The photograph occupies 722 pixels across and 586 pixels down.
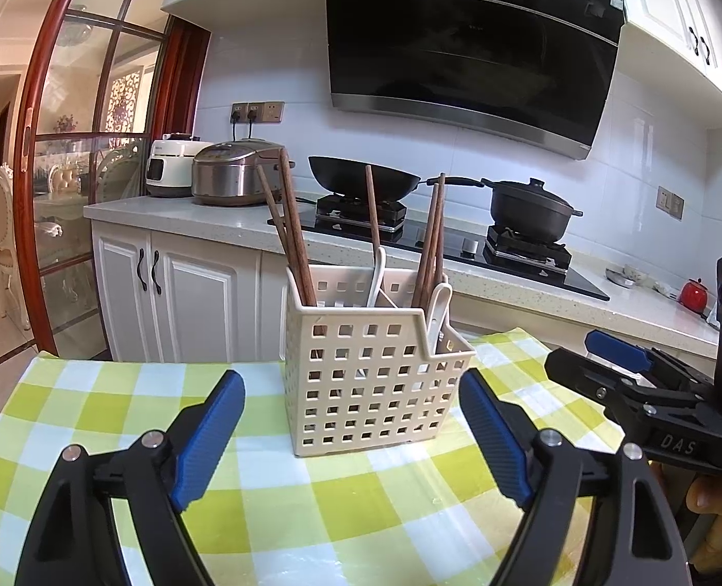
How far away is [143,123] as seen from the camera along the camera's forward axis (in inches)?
41.09

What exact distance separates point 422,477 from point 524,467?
0.213m

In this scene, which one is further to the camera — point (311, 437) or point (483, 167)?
point (483, 167)

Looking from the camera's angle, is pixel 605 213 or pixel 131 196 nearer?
pixel 605 213

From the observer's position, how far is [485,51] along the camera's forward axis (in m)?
0.678

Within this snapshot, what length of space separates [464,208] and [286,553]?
1.101 meters

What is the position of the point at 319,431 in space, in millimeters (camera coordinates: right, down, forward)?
(-33, 110, 235)

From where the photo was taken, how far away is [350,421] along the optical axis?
244 mm

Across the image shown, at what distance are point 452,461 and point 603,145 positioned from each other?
48.08 inches

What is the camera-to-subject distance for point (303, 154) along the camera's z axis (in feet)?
3.702

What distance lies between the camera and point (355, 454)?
258 millimetres

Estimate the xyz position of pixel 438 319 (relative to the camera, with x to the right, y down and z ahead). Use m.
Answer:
(0.071, 0.025, 0.285)

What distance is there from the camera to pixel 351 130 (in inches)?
41.77

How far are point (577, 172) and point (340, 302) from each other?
1.111 m

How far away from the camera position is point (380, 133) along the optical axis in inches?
40.98

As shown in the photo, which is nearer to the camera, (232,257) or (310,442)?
(310,442)

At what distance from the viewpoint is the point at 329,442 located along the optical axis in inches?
9.66

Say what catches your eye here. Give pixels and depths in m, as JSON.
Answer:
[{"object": "bench", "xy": [96, 390], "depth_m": 0.242}, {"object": "slotted caddy", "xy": [372, 380], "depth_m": 0.227}]
